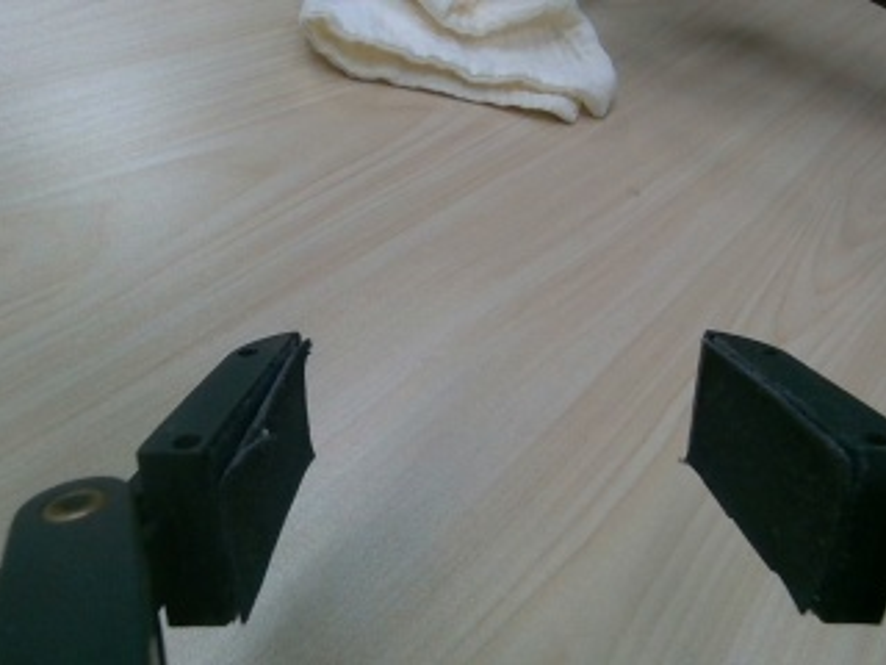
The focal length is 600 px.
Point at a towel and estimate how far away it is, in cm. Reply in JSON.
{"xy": [494, 51], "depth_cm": 29.5}
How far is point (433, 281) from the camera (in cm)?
20.1
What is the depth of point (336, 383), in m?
0.171
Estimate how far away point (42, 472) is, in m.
0.141
